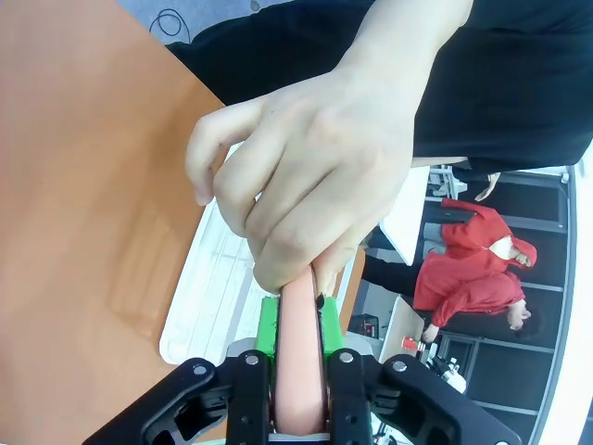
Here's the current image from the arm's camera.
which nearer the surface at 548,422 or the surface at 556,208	surface at 548,422
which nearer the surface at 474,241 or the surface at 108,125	surface at 108,125
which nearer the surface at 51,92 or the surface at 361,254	surface at 51,92
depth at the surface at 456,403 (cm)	8
